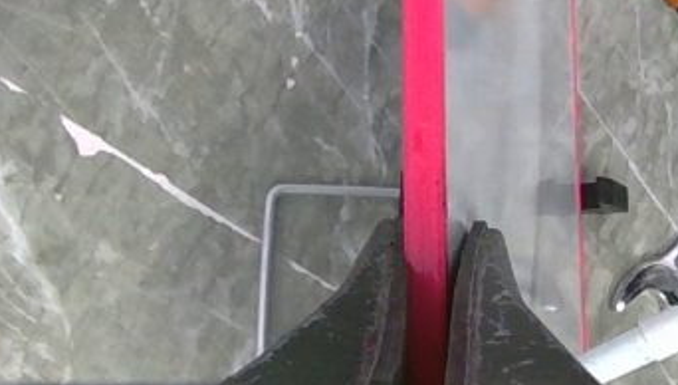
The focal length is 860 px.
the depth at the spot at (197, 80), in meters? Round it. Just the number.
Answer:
0.40
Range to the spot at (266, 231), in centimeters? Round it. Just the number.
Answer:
40
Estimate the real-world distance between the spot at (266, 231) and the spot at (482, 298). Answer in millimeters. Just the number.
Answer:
297
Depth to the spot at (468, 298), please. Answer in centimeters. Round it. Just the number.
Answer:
10
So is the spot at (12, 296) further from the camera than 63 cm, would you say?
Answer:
no
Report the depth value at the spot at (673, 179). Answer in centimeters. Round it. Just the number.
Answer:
43
